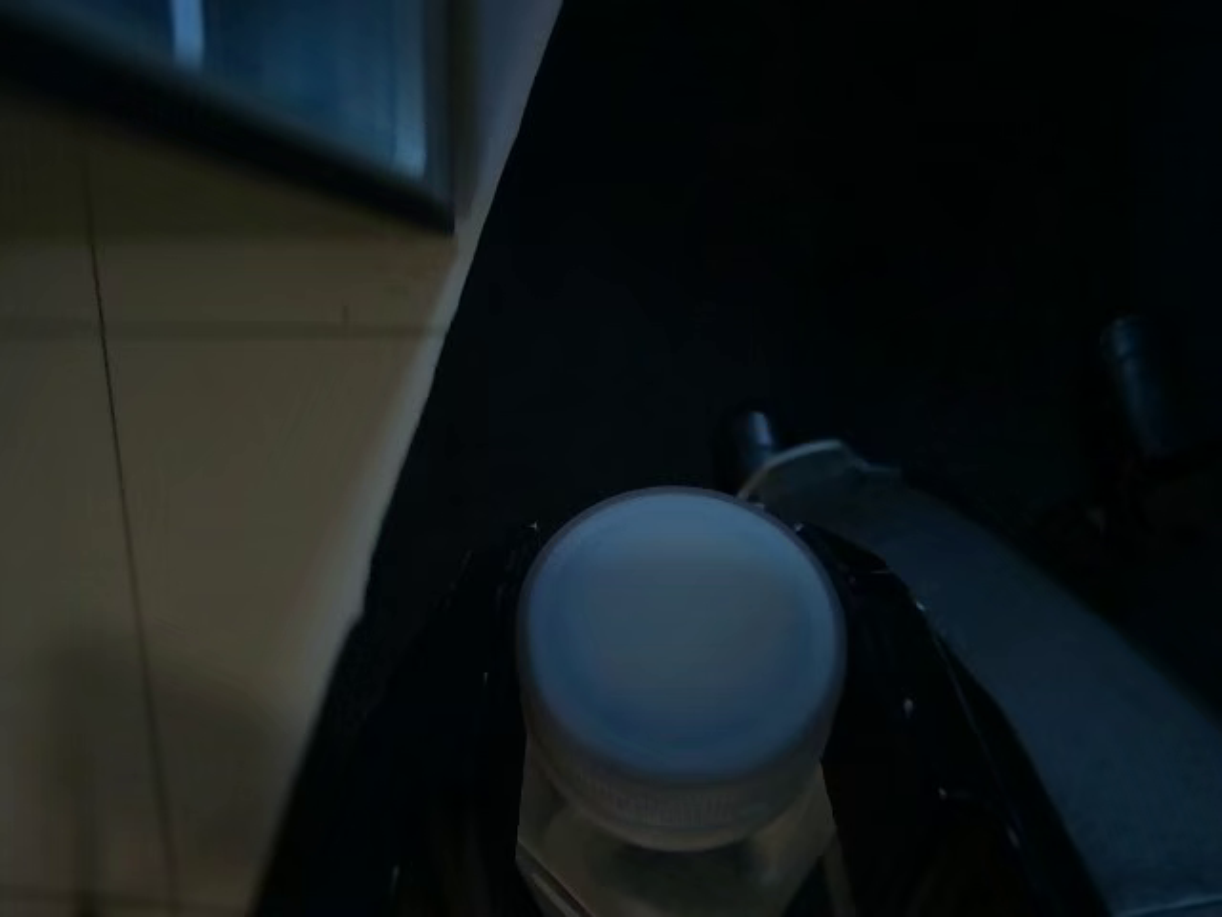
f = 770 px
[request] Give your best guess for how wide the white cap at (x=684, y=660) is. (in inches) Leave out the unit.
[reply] 1.3
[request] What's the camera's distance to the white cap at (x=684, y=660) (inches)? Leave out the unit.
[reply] 3.0
